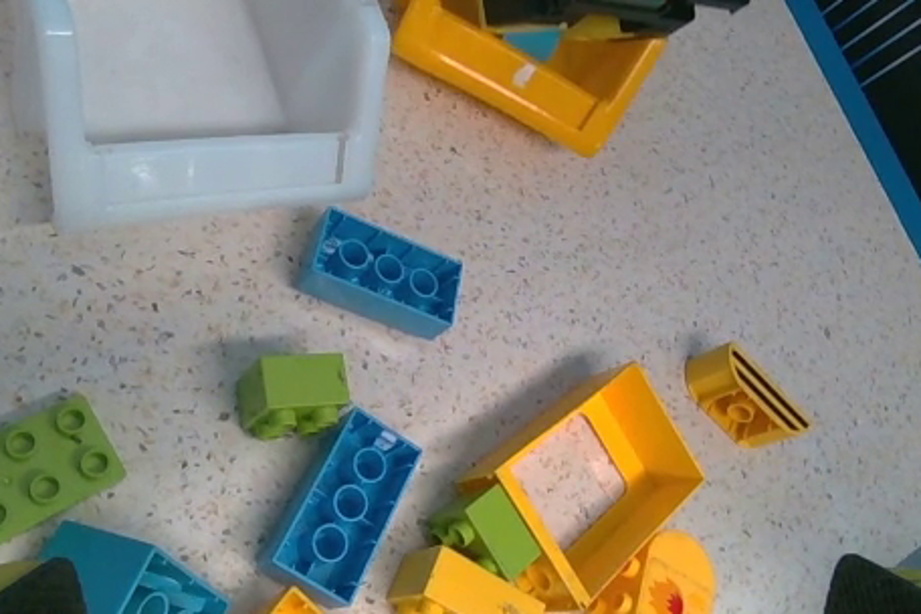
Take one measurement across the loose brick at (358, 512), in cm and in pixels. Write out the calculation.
Physical size ≈ 3.2 cm
Opposite edges: (307, 488), (387, 527)
Size in pixels = √((387 - 307)² + (527 - 488)²) = 89 px
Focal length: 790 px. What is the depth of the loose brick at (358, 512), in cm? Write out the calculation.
Depth = focal length × physical size / size in pixels = 790 × 3.2 / 89 = 28.4 cm
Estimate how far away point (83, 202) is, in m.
0.258
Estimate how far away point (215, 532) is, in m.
0.274
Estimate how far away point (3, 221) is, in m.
0.277
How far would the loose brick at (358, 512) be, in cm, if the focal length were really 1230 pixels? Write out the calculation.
Depth = focal length × physical size / size in pixels = 1230 × 3.2 / 89 = 44.2 cm
